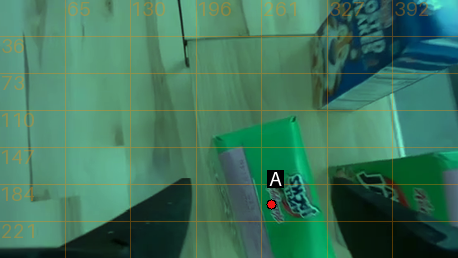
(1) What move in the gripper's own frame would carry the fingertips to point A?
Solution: Right 0.002 m, down 0.009 m and forward 0.007 m
